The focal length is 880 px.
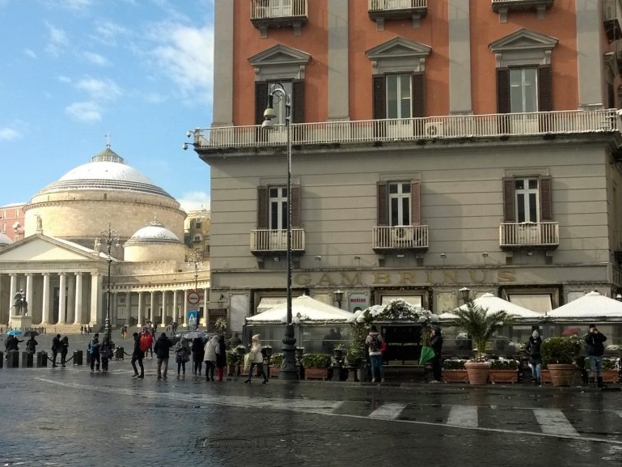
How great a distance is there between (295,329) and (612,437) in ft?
53.5

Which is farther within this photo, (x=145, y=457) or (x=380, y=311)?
(x=380, y=311)

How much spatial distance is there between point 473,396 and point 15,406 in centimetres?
1034

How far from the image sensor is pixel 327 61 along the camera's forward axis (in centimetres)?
3237

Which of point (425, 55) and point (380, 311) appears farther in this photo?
point (425, 55)

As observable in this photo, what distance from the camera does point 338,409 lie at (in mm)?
17343

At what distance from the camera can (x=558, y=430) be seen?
1408 cm

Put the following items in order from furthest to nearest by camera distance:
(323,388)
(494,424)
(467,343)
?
(467,343)
(323,388)
(494,424)

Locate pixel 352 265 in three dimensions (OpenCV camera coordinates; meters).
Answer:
(1.48, 1.13, 31.43)

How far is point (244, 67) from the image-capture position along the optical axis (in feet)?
109

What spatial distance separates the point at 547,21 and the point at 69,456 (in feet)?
81.0

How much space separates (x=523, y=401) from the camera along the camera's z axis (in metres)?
19.7

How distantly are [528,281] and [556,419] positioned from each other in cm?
1486

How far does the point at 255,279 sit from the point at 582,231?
1167 cm

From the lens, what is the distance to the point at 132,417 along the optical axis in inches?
642

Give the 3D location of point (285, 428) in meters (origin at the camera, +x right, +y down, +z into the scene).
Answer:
(-0.42, 3.20, 14.40)

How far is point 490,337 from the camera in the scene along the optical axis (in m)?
27.4

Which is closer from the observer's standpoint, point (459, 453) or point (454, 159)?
point (459, 453)

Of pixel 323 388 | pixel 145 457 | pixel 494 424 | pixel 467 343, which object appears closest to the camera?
pixel 145 457

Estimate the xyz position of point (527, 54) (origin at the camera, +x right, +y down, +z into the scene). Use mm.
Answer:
(7645, -6304, 30920)

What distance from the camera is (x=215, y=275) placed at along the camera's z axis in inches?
1274

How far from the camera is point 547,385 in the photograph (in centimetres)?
2427

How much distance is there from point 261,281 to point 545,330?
1046 cm
